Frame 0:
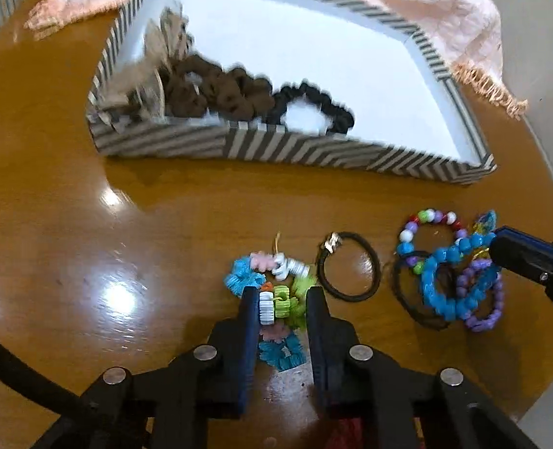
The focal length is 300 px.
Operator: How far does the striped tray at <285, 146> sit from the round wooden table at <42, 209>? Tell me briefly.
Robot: About 0.154 metres, straight-line.
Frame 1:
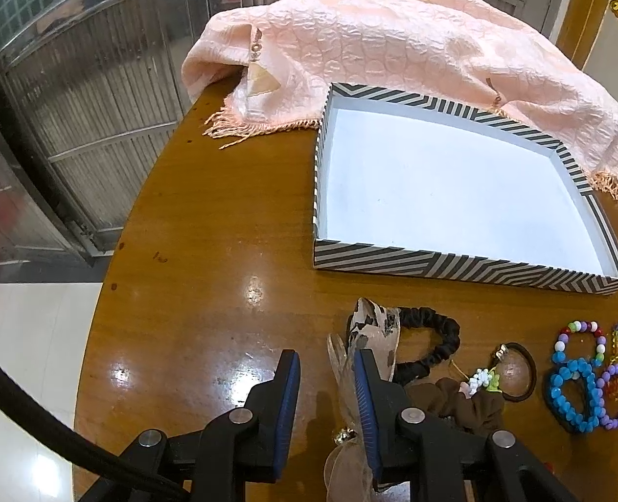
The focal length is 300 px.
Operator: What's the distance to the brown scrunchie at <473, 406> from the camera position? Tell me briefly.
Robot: About 0.129 metres from the camera.
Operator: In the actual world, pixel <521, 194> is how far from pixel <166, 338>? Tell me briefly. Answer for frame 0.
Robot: It comes to 0.437 metres.
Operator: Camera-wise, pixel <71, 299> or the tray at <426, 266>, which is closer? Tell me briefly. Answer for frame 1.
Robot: The tray at <426, 266>, it seems.
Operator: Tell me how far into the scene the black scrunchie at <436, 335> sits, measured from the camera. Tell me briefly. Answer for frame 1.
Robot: Looks like 0.190 metres.
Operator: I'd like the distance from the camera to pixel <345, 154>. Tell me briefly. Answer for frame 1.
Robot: Roughly 0.288 metres.
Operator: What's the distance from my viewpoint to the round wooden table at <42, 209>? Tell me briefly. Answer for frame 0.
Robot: Estimated at 0.138 metres.
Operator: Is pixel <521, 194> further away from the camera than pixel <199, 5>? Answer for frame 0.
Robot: Yep
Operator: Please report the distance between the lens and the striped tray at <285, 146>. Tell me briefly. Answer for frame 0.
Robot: Somewhere near 0.172 metres.
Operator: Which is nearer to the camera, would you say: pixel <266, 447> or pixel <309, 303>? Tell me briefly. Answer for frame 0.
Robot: It looks like pixel <309, 303> is nearer.
